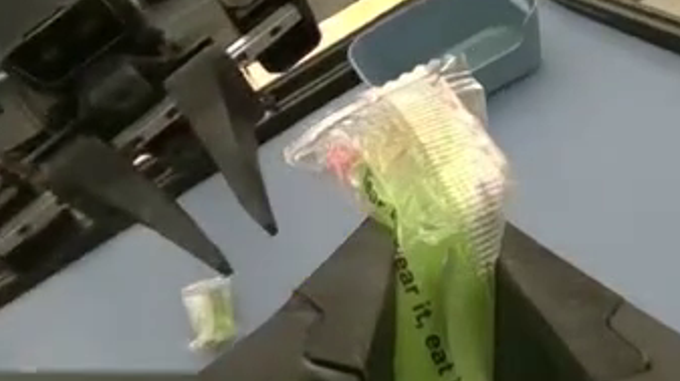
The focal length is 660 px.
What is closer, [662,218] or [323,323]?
[323,323]

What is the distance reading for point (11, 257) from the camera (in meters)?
0.300

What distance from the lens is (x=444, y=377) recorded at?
96mm

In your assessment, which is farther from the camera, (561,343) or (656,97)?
(656,97)

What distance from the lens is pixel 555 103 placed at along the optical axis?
0.486 meters

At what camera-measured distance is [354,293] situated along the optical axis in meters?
0.077

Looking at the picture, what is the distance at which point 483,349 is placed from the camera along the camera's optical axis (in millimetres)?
95

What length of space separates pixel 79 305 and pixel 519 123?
0.389 meters

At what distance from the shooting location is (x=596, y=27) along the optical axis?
0.534 meters

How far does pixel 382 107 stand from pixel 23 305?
1.944 feet

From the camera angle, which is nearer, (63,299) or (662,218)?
(662,218)

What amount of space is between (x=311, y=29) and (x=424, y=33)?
287 mm

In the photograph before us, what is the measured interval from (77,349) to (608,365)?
0.525m

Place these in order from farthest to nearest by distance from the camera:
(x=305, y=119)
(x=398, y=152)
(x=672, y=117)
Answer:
1. (x=305, y=119)
2. (x=672, y=117)
3. (x=398, y=152)

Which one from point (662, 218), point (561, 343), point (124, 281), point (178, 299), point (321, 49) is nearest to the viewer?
point (561, 343)

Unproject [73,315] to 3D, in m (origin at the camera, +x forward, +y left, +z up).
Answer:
(0.561, 0.217, -0.101)

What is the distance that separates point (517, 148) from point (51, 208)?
31.2 centimetres

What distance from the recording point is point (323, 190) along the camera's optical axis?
1.752 feet

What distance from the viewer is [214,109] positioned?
0.275 metres

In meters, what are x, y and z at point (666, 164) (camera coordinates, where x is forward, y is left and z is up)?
(0.399, -0.205, 0.016)

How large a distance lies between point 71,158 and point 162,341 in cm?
25.0

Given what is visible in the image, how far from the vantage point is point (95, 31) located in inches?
10.62

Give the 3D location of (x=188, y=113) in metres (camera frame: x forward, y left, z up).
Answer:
(0.273, 0.062, 0.032)
